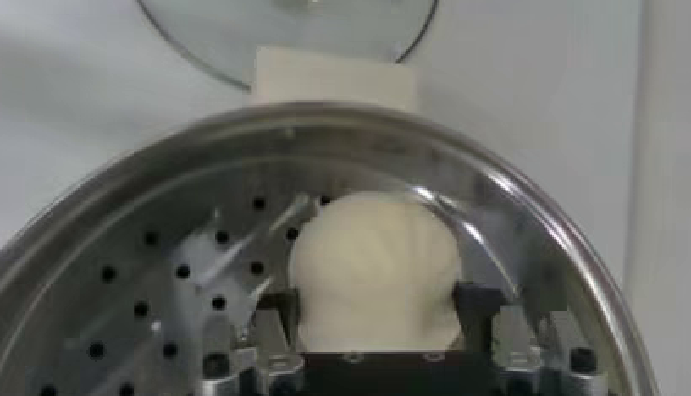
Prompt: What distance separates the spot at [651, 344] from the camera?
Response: 49.1 cm

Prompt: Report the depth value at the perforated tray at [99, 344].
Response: 25.7 cm

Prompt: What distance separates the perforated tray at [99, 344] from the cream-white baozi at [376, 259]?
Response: 13.5 cm

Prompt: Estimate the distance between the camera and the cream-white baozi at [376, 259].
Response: 22.2 cm

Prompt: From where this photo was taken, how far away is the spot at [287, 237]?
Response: 29.0 cm

